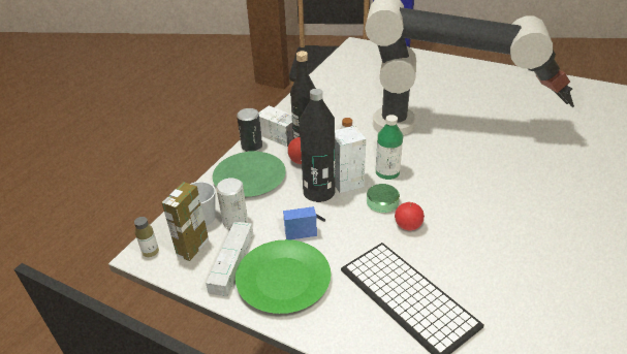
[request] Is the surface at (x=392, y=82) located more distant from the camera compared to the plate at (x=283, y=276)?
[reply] yes
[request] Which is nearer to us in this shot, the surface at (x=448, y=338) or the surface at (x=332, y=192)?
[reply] the surface at (x=448, y=338)
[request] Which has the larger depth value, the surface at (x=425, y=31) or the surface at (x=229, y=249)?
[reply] the surface at (x=425, y=31)
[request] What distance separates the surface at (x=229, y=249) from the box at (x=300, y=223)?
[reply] 18 cm
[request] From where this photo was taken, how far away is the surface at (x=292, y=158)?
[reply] 150 cm
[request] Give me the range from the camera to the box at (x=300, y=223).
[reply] 127 cm
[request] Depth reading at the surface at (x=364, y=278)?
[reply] 117 cm
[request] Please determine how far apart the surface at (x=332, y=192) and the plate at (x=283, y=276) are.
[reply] 30 cm
